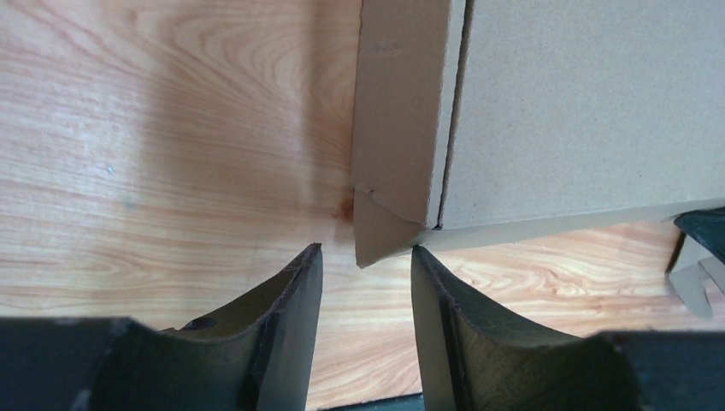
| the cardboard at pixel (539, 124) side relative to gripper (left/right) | right |
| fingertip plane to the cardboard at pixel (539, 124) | 2.0 centimeters |
